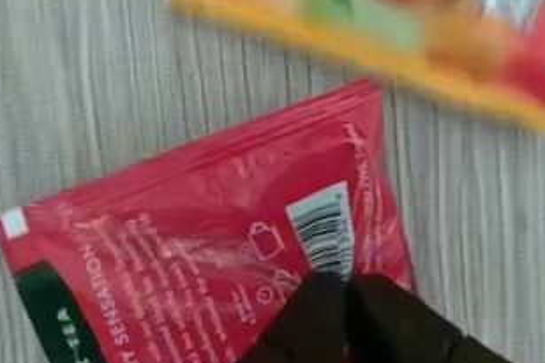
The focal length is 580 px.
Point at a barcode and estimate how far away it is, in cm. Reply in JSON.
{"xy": [321, 212], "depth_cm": 11.0}
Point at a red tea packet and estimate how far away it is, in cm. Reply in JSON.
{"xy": [161, 258], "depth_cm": 10.9}
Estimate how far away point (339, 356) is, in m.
0.070
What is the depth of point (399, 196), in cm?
11.7
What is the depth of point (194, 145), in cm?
10.7
